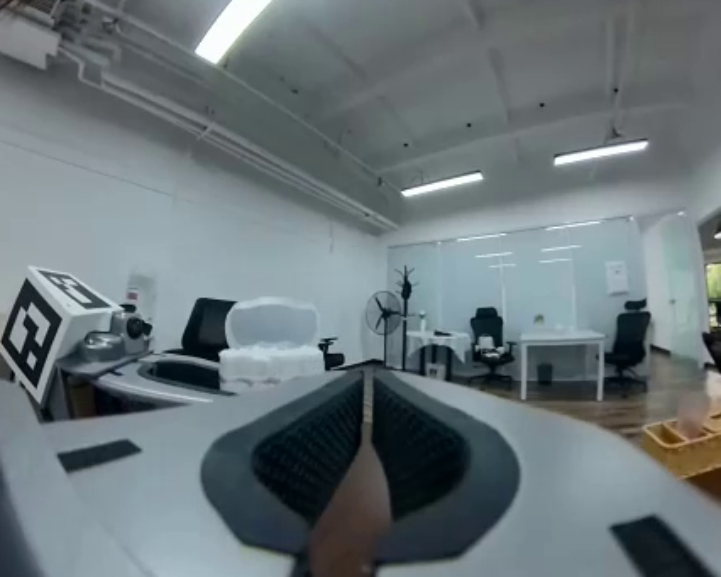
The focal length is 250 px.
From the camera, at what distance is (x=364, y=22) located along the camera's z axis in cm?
169.4

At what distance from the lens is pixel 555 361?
3143 mm

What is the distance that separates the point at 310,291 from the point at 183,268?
177.5 cm

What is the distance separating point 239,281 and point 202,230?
0.723 metres

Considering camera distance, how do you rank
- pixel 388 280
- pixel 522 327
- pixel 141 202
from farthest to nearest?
pixel 388 280 > pixel 522 327 > pixel 141 202

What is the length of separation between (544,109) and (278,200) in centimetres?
392.4

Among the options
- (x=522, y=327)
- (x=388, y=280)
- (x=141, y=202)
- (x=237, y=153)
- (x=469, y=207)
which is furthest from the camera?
(x=388, y=280)

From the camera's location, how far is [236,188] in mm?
2806

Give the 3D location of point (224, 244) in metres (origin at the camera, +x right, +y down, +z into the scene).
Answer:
(-1.577, -0.470, 2.722)

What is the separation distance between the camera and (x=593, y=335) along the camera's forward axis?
7.903ft

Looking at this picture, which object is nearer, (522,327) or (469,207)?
(522,327)

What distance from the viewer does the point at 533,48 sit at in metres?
1.633

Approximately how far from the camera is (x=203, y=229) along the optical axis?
8.307 feet

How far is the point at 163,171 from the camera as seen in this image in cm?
212.1

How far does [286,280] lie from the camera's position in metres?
3.418

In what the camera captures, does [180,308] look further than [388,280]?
No

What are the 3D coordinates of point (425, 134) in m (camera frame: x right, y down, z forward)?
(1.013, -2.363, 3.414)

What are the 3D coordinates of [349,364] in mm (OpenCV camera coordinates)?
(-189, 1302, 4341)

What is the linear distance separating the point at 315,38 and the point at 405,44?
3.169 feet

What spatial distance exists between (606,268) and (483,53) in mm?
3318

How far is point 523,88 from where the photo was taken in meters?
2.217

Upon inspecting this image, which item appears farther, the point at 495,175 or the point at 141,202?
the point at 495,175

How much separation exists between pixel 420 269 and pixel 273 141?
10.636ft
